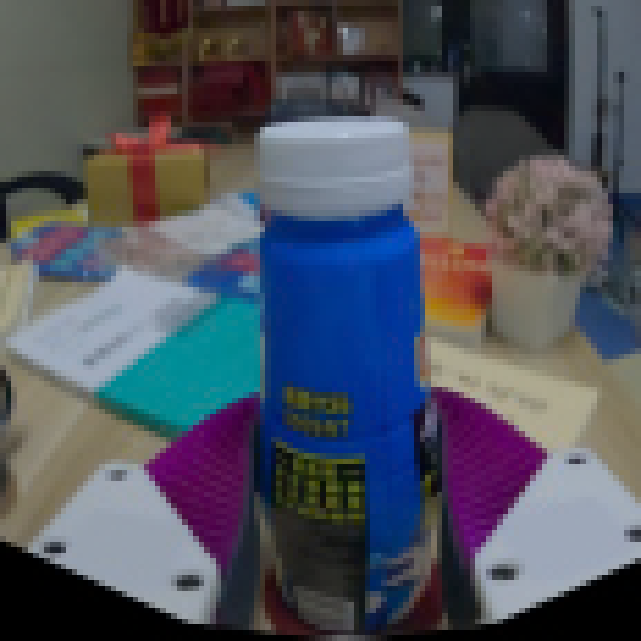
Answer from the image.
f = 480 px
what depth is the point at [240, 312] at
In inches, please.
18.9 inches
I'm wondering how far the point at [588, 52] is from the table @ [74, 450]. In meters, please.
3.811 meters
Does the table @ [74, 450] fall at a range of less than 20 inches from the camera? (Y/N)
Y
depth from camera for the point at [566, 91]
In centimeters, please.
290.8 centimeters
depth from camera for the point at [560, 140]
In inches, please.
123.0 inches
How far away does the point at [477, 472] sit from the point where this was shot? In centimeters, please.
10.0 centimeters
